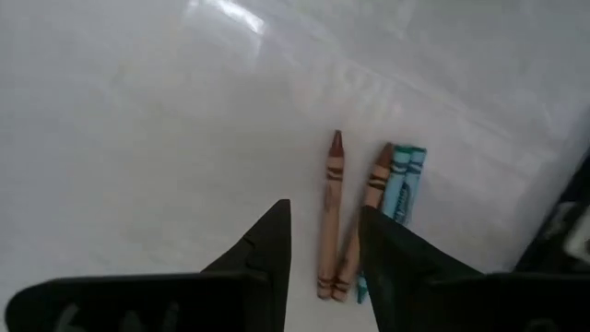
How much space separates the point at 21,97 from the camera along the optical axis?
5.07 inches

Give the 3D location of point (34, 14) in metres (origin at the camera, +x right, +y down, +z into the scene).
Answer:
(-0.110, -0.064, 0.124)

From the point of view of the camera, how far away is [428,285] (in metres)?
0.063

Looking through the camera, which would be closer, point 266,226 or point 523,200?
point 266,226

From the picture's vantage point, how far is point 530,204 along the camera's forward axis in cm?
17.3

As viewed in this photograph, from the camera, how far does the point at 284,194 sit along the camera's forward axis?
0.151 m

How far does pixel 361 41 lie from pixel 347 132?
0.141 ft

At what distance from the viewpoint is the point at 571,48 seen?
0.154 meters

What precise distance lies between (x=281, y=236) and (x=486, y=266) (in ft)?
0.527

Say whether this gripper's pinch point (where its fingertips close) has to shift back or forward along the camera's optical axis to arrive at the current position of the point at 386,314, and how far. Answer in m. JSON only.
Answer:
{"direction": "back", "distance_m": 0.028}

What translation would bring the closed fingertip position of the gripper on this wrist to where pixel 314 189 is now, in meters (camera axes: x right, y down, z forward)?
(-0.003, -0.008, 0.044)

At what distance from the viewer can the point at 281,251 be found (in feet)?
0.232

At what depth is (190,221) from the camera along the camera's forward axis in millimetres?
148

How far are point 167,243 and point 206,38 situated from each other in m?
0.100

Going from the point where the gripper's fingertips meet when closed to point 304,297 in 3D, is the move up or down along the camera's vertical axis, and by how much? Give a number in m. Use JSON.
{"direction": "down", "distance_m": 0.052}

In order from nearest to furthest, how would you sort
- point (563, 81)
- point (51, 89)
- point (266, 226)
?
point (266, 226) < point (51, 89) < point (563, 81)

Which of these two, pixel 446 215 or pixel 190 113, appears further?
pixel 446 215

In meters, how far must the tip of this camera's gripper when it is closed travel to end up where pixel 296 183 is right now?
0.045

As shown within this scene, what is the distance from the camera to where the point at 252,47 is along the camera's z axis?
135 millimetres

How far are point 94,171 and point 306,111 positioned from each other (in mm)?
103

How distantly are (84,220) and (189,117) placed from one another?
71 millimetres

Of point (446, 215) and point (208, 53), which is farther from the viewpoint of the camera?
point (446, 215)

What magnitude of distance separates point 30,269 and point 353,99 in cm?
17.5

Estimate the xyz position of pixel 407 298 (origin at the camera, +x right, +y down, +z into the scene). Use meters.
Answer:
(0.026, 0.031, 0.072)

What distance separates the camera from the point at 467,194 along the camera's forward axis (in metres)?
0.166

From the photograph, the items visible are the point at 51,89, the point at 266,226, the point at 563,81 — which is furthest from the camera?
the point at 563,81

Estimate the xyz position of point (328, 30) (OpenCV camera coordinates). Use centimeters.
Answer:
(1.4, -6.3, 13.7)
